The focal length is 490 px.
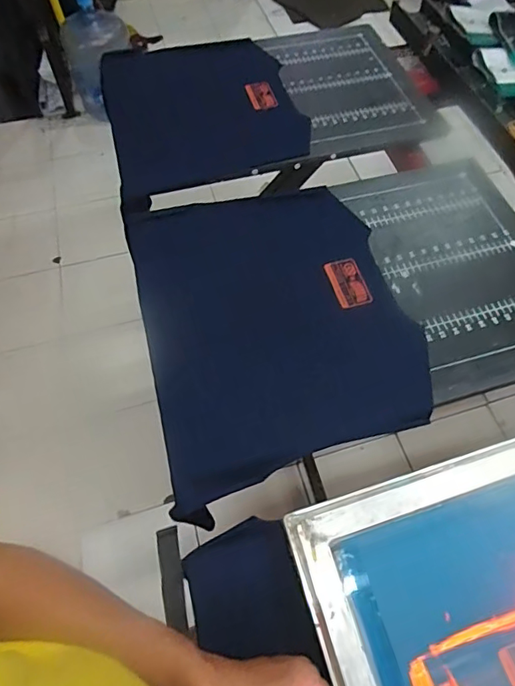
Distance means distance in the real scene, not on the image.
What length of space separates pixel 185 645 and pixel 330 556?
0.494 ft

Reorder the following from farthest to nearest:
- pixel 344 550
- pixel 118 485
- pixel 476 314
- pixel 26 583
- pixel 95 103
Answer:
pixel 95 103 > pixel 118 485 > pixel 476 314 > pixel 344 550 > pixel 26 583

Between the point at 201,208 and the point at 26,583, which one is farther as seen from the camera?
the point at 201,208

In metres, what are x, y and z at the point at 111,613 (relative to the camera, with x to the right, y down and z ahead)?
(-0.117, 0.217, 0.430)

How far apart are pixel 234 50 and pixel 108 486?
1183mm

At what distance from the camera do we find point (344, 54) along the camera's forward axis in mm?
956

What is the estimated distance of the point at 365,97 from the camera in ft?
2.898

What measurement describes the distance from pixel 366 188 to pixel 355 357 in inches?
11.91

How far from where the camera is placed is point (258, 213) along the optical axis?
0.750 metres

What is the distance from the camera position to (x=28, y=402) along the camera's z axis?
1.502m

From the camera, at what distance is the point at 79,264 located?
5.542 ft

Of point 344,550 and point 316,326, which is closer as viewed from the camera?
point 344,550

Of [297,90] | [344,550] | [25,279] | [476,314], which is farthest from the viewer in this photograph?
[25,279]

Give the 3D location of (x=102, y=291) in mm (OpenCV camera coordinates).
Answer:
(-526, -185, 1704)

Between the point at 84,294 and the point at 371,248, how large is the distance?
4.058ft

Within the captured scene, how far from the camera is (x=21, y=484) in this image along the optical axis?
145.4 centimetres

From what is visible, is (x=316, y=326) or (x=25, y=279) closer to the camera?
(x=316, y=326)

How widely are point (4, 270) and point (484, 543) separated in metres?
1.622

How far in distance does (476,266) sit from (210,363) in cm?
41.1

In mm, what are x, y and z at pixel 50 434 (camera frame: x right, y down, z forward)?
(-584, 251, 1466)

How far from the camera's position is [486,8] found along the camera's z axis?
0.942m

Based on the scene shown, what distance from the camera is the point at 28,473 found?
1.461 m

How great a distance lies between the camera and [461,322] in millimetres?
652
